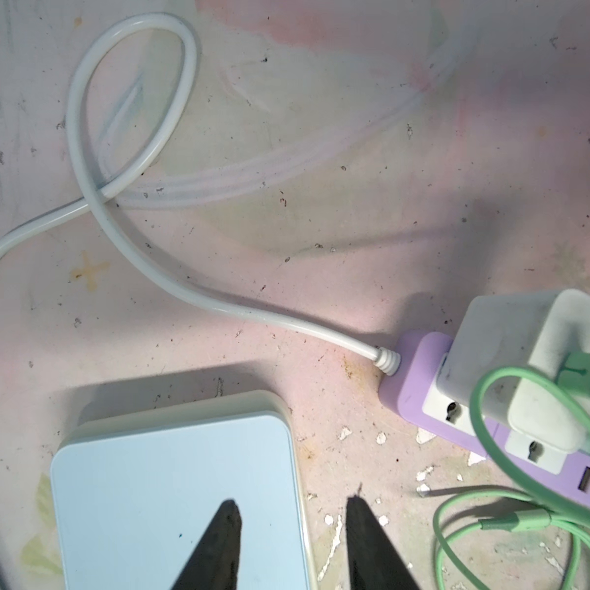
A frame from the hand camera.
**How far does the purple power strip sit from the gripper fingertips? Reply in plain English.**
About 110mm straight-line.

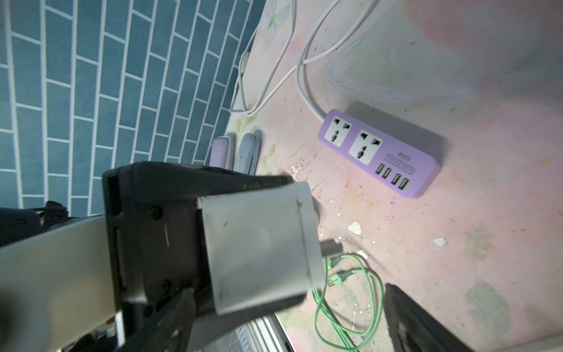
**How far does the purple power strip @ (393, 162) sit from the gripper fingertips? Reply in plain English.**
About 200mm straight-line.

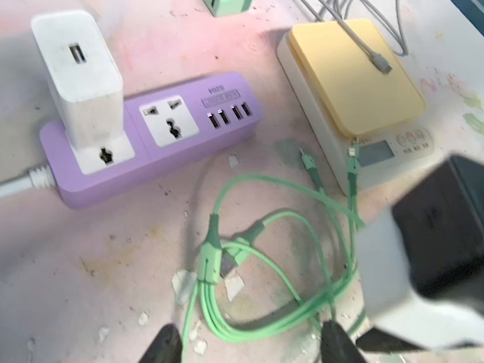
**How far does the white charger block @ (85, 75) sit from the gripper fingertips? Reply in plain English.**
About 141mm straight-line.

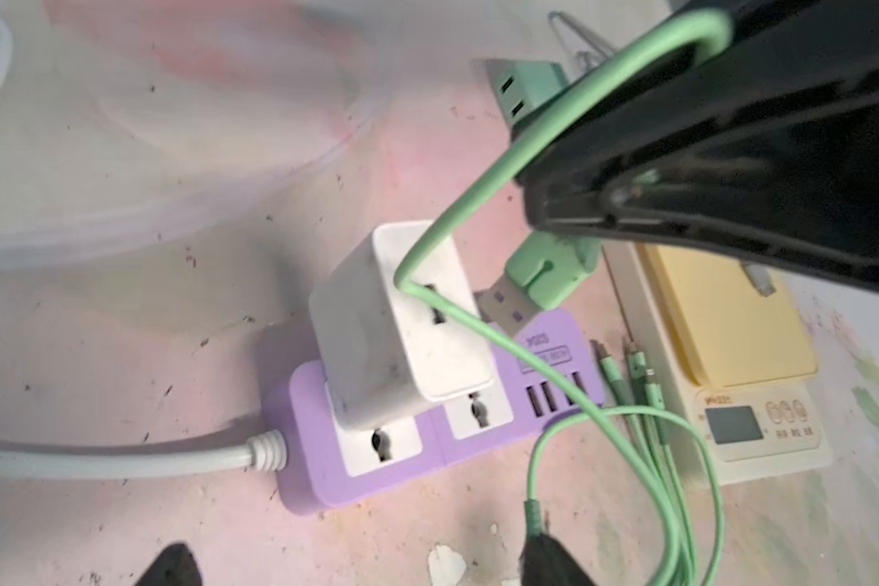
**How far does the white adapter @ (402, 360) sit from the gripper fingertips? Reply in plain English.**
About 69mm straight-line.

